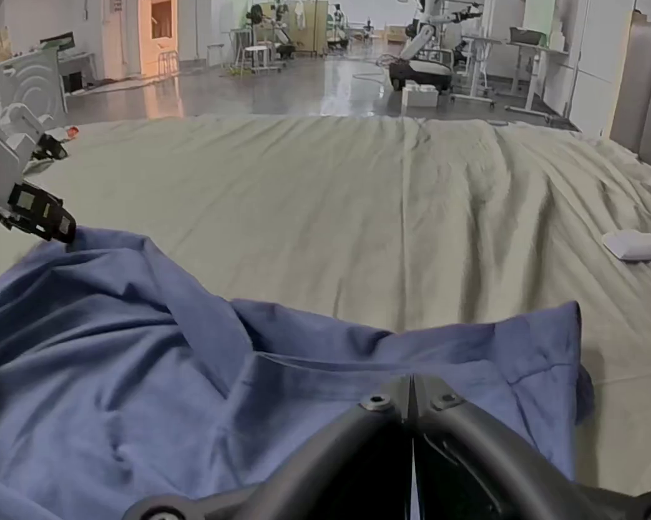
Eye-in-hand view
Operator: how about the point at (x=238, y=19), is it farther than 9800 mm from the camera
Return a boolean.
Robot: false
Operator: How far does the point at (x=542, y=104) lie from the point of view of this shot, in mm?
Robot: 3097 mm, roughly.
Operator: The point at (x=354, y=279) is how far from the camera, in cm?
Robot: The depth is 33.7 cm.
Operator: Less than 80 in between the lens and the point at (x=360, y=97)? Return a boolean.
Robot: false
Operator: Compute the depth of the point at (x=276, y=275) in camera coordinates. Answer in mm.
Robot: 349 mm or so.
